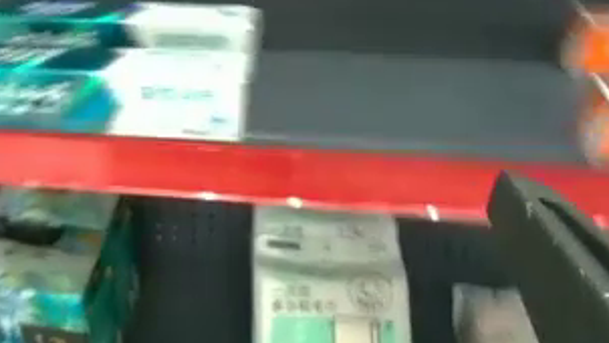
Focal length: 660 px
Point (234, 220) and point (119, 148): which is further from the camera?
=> Point (234, 220), it's more distant.
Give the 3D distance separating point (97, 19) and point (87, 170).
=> Roughly 12.0 centimeters in a straight line.
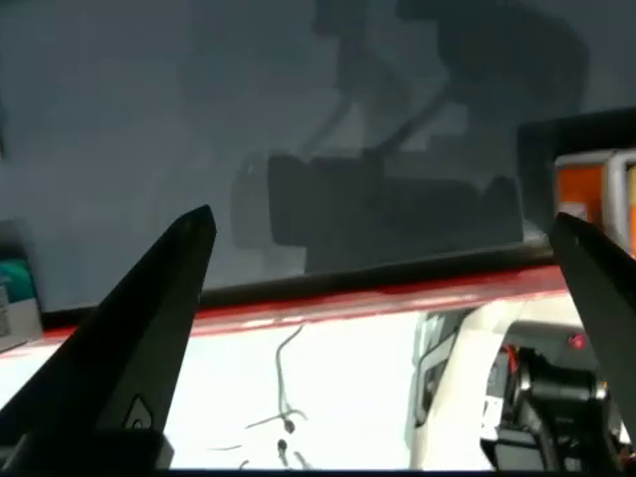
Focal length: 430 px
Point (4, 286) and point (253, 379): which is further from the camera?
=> Point (253, 379), it's more distant.
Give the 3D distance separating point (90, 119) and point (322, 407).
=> Roughly 112.2 centimeters in a straight line.
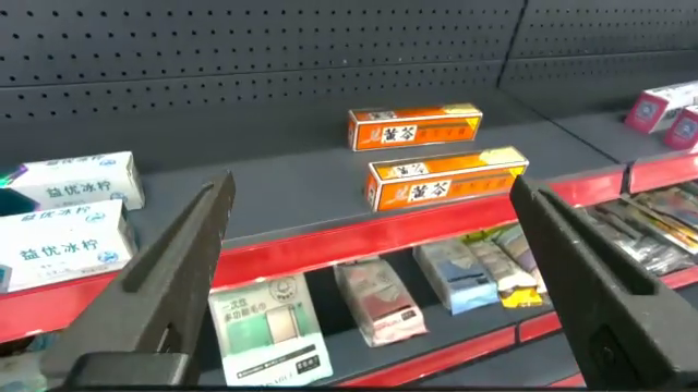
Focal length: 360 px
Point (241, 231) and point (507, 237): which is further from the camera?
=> Point (507, 237), it's more distant.
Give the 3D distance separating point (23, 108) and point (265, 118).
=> Roughly 30.2 centimeters in a straight line.
